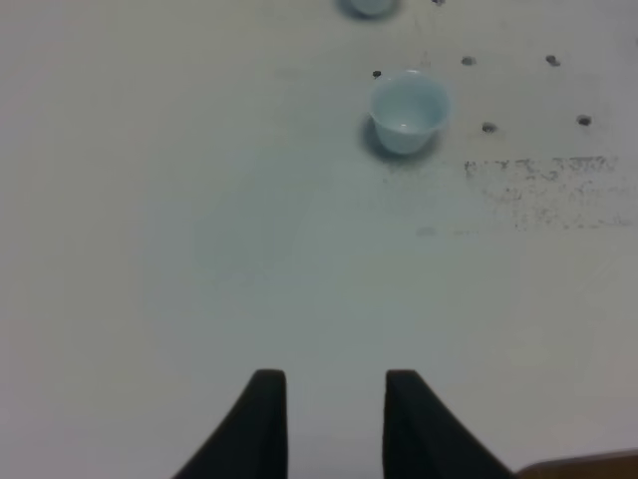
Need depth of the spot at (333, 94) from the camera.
0.458m.
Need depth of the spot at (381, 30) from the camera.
0.497m.
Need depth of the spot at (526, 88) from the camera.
0.464m.
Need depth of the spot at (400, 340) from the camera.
0.355m.
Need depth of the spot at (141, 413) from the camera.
0.331m.
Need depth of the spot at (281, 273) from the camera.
0.377m.
